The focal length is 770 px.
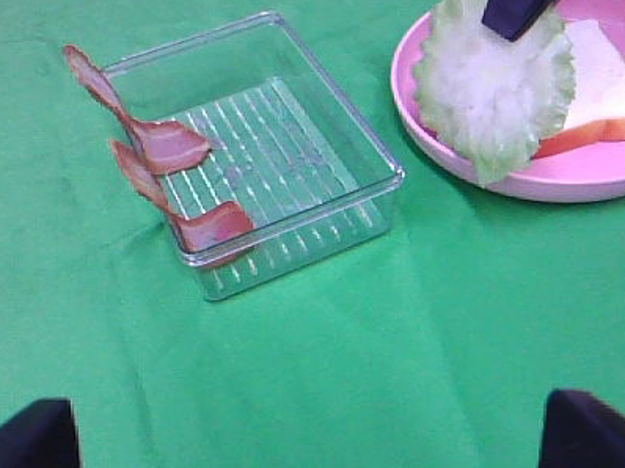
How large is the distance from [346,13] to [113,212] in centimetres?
25.8

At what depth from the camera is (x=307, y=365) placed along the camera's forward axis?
16.22 inches

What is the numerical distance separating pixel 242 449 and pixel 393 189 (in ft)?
0.529

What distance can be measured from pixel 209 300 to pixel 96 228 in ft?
0.324

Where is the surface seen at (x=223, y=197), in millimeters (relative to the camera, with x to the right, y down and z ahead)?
(-57, -24, 497)

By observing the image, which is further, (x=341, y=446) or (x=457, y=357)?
(x=457, y=357)

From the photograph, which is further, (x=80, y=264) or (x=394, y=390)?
(x=80, y=264)

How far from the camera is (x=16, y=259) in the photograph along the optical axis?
476 mm

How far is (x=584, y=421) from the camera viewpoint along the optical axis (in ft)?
0.344

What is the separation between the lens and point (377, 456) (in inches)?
14.80

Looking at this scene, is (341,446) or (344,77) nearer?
(341,446)

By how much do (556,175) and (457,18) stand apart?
0.374 feet

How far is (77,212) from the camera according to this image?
498mm

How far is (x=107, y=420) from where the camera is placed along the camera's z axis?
15.73 inches

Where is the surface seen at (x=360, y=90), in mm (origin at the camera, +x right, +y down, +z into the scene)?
(34, -103, 558)

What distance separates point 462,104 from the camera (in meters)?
0.457

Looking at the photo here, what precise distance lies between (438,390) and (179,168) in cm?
23.0

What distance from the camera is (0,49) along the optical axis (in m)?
0.625

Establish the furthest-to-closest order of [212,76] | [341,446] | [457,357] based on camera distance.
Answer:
[212,76]
[457,357]
[341,446]

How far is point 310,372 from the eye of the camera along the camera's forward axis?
1.342 feet

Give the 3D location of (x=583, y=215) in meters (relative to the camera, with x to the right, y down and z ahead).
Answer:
(0.162, -0.011, 0.466)

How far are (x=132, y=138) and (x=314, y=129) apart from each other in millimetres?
122

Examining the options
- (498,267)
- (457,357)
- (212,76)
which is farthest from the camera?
(212,76)
